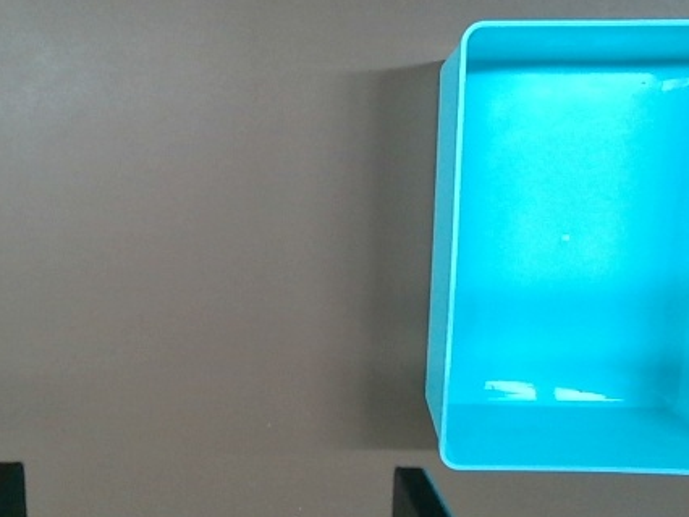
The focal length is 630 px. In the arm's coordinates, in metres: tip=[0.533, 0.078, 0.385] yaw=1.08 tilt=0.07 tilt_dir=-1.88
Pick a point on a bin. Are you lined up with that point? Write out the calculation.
Bin: at (447, 267)
Where the gripper would land: (270, 262)
Gap right in the image ≈ 0.134 m
Gap up in the image ≈ 0.007 m
Image right, in the arm's axes = (cos(yaw), sin(yaw)) = (cos(1.08), sin(1.08)) = (0.471, 0.882)
Image up, in the arm's axes = (-sin(yaw), cos(yaw)) = (-0.882, 0.471)
Move = gap right * image right + gap up * image up = 0.134 * (0.471, 0.882) + 0.007 * (-0.882, 0.471) = (0.057, 0.121) m
Target = tip + move = (0.533, 0.078) + (0.057, 0.121) = (0.590, 0.199) m
Length of the move = sqrt(0.057^2 + 0.121^2) = 0.134 m
Lined up (within 0.02 m)? 0.134 >= 0.02, so no
